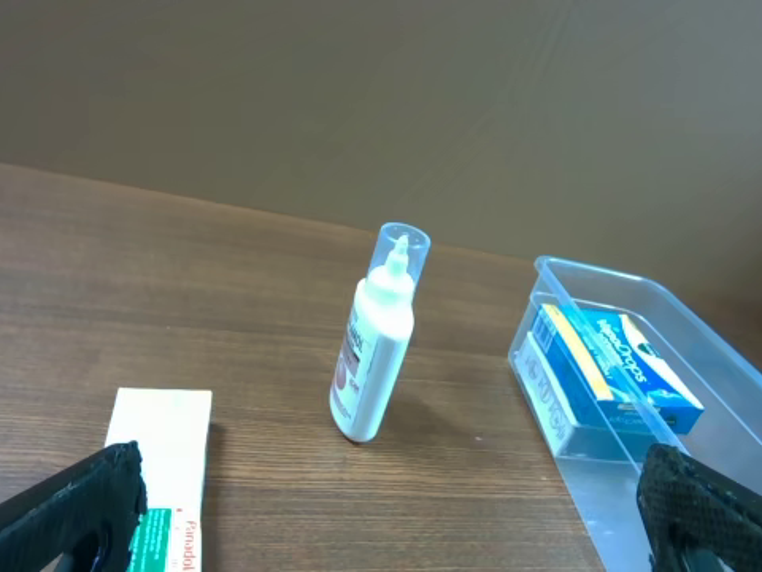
On which side, left or right, of the fingers is the container at pixel [754, 437]?
Answer:
Right.
What forward distance along the tool axis separates the fingertips from the small white bottle at pixel [381, 323]? Roughly is fine.
Answer:
18 centimeters.
Approach-axis distance from fingertips to the container at pixel [754, 437], please. Roughly is fine.
Answer:
20 centimeters.
